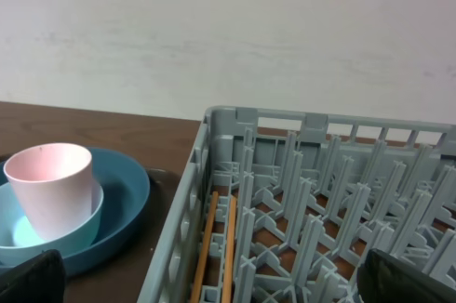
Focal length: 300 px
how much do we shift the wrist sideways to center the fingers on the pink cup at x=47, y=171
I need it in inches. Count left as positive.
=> 6.6
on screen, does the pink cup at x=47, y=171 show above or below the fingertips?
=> above
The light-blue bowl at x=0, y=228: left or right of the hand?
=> left
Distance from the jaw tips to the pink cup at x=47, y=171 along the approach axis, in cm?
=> 21.1
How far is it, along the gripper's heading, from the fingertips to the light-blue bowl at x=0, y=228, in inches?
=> 7.0
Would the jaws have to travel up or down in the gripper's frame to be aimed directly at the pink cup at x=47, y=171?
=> down
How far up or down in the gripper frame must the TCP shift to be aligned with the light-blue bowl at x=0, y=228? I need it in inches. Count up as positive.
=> -4.4
